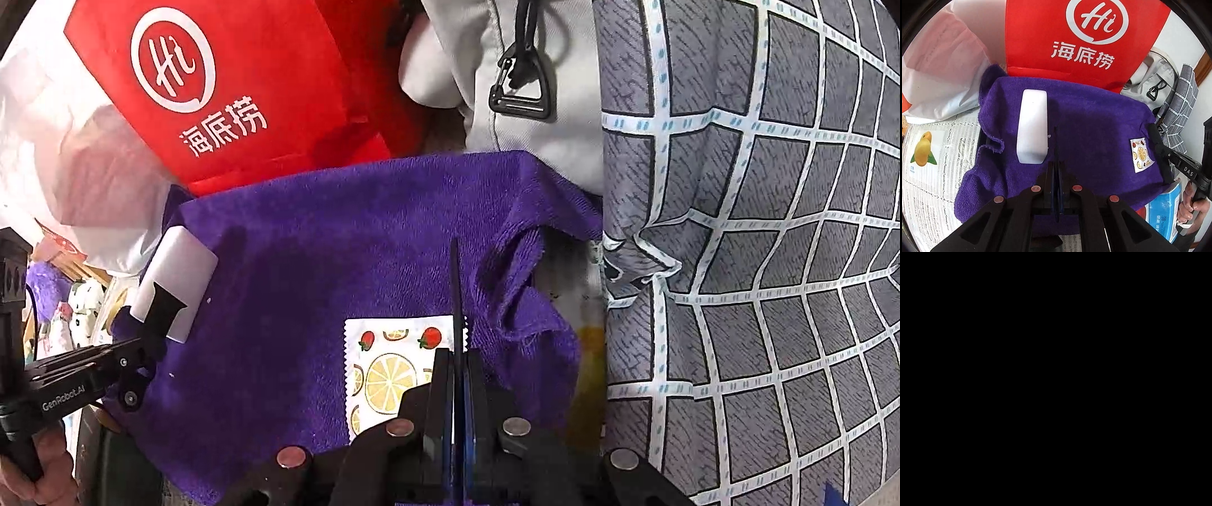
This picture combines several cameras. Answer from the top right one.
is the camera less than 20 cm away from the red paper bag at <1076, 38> Yes.
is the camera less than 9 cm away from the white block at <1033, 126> No.
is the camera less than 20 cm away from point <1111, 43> Yes.
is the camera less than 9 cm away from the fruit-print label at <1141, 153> No.
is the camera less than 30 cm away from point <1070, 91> Yes.
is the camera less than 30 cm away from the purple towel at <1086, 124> Yes.
